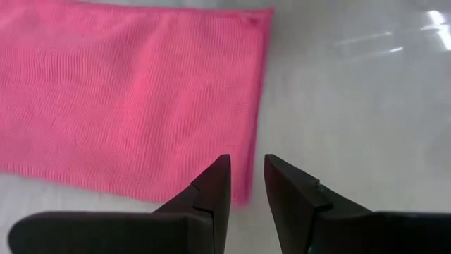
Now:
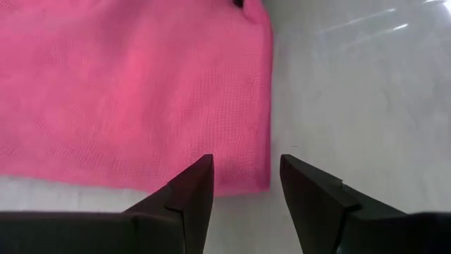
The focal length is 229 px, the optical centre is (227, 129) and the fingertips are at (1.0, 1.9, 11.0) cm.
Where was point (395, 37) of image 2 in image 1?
[390, 58]
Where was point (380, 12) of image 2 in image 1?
[378, 35]
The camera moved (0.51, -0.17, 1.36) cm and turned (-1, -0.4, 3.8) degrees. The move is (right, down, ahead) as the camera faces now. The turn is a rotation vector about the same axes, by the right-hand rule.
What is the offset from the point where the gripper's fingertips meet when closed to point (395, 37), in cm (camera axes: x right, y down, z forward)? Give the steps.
In image 1: (390, 58)
Lens distortion: small
With the camera's turn undone = (390, 58) rotated by (1, 0.4, -3.8) degrees = (388, 42)
Disparity in x = 388 − 395 = -7 px, too small to triangulate
Depth by eye ≈ 13.3 cm
Right of the camera ≈ 9.9 cm
Down from the camera ≈ -5.4 cm
From the fingertips = (right, down, depth) − fingertips = (9.9, -5.4, 13.3) − (1.0, 1.9, 11.0) = (8.9, -7.3, 2.3) cm
Between the fingers? no
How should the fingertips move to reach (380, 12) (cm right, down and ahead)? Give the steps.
In image 1: (378, 35)
Lens distortion: small
With the camera's turn undone = (378, 35) rotated by (1, 0.4, -3.8) degrees = (375, 20)
Disparity in y = 20 − 12 = 8 px, too small to triangulate
Depth by eye ≈ 13.9 cm
Right of the camera = (x − centre x) × depth ÷ focal length = (380 − 227) × 13.9 ÷ 229 = 9.3 cm
Down from the camera = (y − centre y) × depth ÷ focal length = (12 − 129) × 13.9 ÷ 229 = -7.1 cm
From the fingertips = (right, down, depth) − fingertips = (9.3, -7.1, 13.9) − (1.0, 1.9, 11.0) = (8.3, -9.0, 2.9) cm
Between the fingers? no
